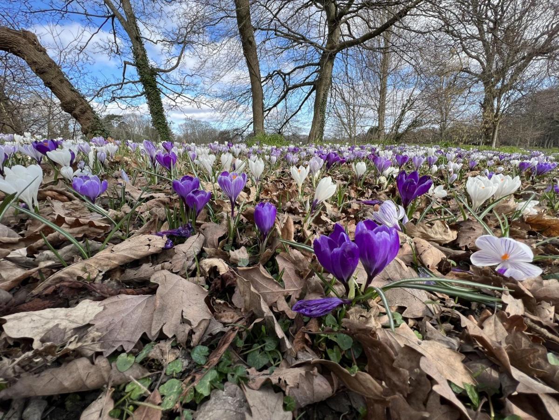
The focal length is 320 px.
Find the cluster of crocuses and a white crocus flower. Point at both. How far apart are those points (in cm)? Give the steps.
Cluster of crocuses: at (347, 260), depth ≈ 22.2 cm
White crocus flower: at (505, 256), depth ≈ 23.9 cm
Offset in the image plane ≈ 12.3 cm
Depth offset = 23.9 - 22.2 = 1.7 cm
Total distance = √(offset in the image plane² + depth offset²) = √(12.3² + 1.7²) = 12.4 cm
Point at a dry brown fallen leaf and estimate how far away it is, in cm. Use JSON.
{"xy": [106, 260], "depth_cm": 28.6}
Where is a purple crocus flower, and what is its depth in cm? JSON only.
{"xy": [337, 254], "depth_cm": 22.2}
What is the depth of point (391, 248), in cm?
22.6
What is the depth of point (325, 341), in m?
0.234
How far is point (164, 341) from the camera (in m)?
0.234
